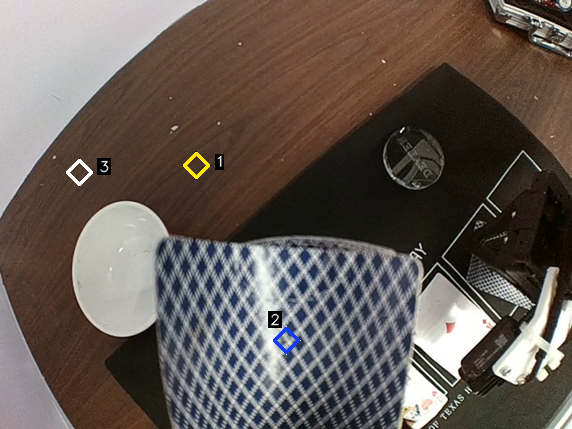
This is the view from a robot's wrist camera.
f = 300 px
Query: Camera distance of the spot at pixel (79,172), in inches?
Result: 12.5 in
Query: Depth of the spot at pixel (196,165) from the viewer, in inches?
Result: 11.7 in
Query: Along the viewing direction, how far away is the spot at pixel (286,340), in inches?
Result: 2.0 in
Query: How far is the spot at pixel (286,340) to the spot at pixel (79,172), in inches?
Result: 15.5 in
